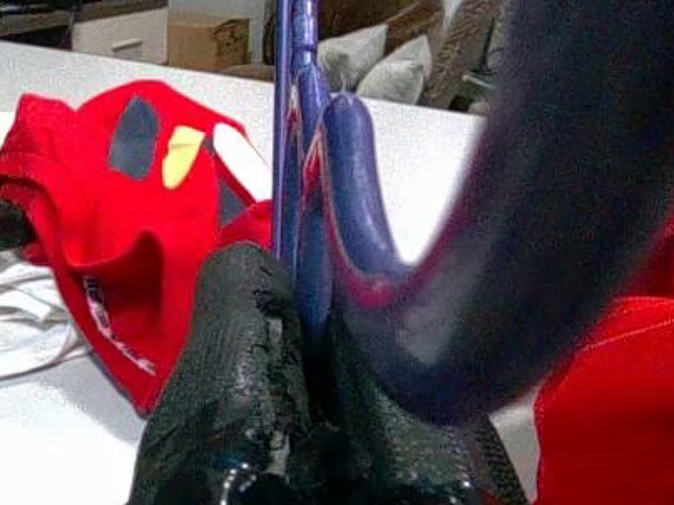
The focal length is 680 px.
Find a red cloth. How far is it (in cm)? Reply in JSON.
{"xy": [124, 243], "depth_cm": 31.6}
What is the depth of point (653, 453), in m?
0.171
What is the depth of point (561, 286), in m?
0.066
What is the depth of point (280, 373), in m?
0.067
